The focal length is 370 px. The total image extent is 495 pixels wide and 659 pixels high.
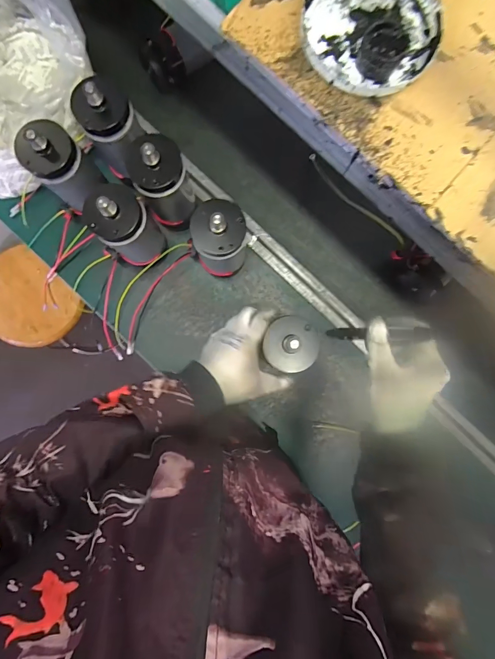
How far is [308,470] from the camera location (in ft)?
2.34

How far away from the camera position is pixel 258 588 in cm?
24.4

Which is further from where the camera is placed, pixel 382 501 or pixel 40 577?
pixel 382 501

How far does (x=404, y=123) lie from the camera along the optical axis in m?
0.32

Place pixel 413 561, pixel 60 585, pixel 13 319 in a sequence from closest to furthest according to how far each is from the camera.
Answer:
pixel 60 585
pixel 413 561
pixel 13 319

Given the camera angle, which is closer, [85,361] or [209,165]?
[209,165]

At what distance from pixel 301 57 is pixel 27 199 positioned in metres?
0.58

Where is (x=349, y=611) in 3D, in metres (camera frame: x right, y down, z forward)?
(0.071, 0.195, 0.260)

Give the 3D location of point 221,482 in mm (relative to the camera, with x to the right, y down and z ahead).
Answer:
(-22, 125, 304)

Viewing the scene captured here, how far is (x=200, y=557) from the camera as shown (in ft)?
0.80

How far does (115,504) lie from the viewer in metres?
0.28

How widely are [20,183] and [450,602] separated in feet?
2.82

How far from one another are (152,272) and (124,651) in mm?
596

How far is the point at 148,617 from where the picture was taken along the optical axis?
20.9 centimetres

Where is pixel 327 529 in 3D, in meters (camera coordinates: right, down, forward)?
(0.072, 0.180, 0.337)

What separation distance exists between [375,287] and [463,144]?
1.357ft

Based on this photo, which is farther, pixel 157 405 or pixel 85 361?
pixel 85 361

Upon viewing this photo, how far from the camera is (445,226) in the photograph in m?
0.32

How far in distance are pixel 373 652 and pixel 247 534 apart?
10.2 centimetres

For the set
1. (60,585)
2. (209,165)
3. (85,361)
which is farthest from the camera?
(85,361)

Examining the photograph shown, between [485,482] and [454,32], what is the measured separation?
77.9 centimetres

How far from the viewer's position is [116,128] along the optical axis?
0.53 metres

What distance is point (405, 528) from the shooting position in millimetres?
380
